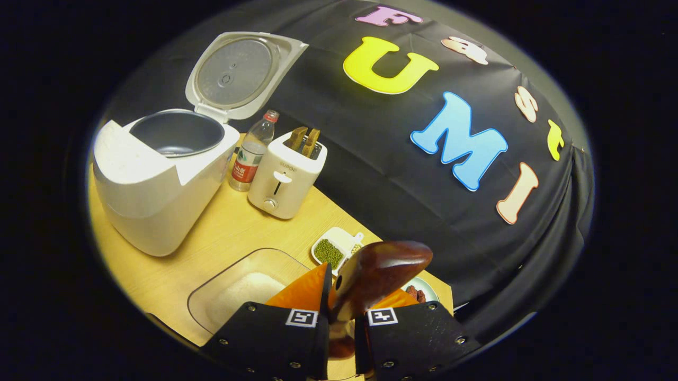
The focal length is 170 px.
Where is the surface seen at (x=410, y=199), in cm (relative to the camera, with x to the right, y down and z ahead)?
(25.2, 2.4, 57.6)

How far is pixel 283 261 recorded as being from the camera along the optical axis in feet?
0.929

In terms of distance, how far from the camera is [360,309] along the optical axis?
64 mm

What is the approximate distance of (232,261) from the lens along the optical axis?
0.225m

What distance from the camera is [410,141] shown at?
1.717 feet

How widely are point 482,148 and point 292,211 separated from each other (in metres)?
0.684

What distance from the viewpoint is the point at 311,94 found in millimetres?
545

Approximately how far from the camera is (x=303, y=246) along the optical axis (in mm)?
344

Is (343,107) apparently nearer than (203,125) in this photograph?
No

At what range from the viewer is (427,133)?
1.634ft

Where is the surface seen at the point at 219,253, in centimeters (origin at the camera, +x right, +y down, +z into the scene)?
(-20.5, 11.5, 22.1)

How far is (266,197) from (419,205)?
0.502 metres

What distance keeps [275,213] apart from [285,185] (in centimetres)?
8.8

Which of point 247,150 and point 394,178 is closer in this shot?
point 247,150

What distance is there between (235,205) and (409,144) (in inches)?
21.78

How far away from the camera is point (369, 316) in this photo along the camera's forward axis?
0.061m

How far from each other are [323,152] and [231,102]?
27.7cm

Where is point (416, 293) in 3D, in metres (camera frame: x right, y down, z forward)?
(0.207, 0.307, 0.351)

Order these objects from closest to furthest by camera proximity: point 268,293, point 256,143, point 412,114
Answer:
1. point 268,293
2. point 256,143
3. point 412,114

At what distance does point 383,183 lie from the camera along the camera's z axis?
588mm

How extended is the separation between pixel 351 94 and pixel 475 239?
2.684 feet

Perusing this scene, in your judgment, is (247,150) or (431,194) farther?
(431,194)

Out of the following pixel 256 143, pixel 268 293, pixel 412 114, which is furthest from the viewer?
pixel 412 114
